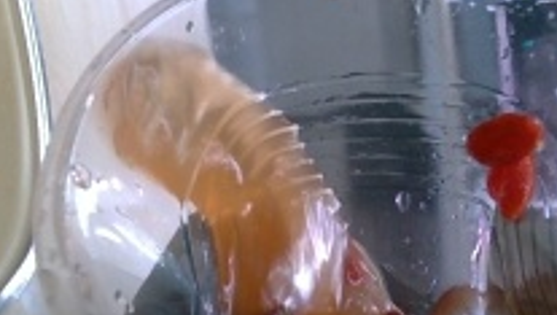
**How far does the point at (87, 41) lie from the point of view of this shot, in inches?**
14.2 in

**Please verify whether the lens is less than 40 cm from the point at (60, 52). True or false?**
True

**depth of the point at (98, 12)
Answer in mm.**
375 mm

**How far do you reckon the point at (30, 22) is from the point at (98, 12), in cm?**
24.1 cm

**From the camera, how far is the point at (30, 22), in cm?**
14.6 cm

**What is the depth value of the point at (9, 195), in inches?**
5.4 in

